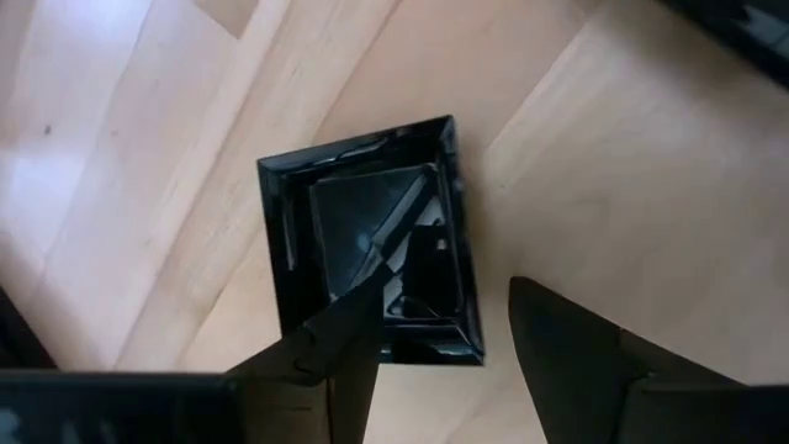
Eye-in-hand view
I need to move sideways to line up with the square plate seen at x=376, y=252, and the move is 1.6 cm to the left.
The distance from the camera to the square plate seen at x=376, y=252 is 11.5 cm.
